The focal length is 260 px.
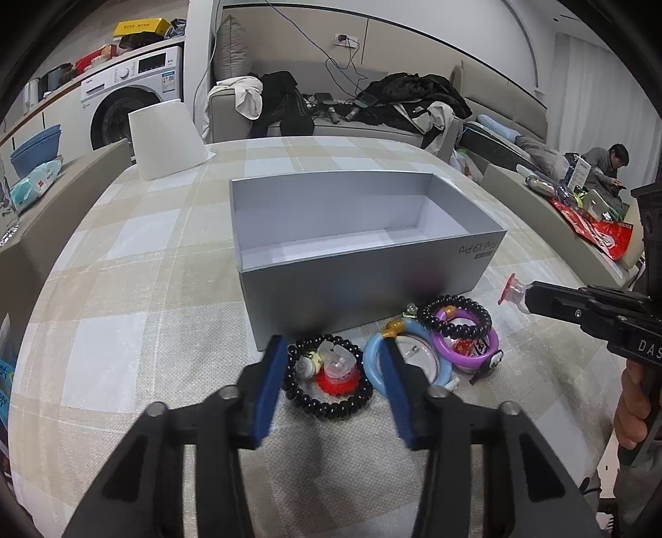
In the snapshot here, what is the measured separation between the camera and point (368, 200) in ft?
0.69

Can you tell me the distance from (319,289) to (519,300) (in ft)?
0.41

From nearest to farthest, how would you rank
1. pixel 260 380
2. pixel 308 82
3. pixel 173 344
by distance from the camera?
pixel 260 380 < pixel 173 344 < pixel 308 82

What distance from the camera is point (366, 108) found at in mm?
1095

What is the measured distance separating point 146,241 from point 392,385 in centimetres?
24.3

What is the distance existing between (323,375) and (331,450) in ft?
0.13

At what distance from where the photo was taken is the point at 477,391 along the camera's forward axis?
132 millimetres

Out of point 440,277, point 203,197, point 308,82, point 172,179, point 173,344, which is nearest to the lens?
point 173,344

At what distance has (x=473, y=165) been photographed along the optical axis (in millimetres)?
1509

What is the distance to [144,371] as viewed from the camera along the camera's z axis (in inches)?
4.58

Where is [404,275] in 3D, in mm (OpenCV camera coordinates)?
(41, -4, 140)

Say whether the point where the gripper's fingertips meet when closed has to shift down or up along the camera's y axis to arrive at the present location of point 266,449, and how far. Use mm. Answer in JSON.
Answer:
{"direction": "down", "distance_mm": 46}

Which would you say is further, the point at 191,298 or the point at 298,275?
the point at 191,298

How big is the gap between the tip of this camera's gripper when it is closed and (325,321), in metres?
0.02

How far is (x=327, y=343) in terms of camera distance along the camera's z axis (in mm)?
141

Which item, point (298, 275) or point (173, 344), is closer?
point (298, 275)

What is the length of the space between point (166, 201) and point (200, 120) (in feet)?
3.56

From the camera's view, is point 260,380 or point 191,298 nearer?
point 260,380

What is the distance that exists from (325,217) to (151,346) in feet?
0.54

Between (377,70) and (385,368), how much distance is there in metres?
2.01

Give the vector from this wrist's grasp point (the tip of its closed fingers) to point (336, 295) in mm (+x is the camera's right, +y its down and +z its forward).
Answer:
(3, -28, 1)

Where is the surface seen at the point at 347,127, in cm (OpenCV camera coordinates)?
(7.4, -72.6, 104.0)

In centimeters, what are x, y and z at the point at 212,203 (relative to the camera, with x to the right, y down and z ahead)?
(-13.3, -8.8, 25.3)

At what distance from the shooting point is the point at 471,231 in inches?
7.27

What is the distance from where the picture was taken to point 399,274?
0.452 ft

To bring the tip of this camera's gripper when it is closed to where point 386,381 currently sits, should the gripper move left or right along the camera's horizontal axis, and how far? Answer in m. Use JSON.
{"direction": "right", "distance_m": 0.023}

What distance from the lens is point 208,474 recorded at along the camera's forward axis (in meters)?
0.04
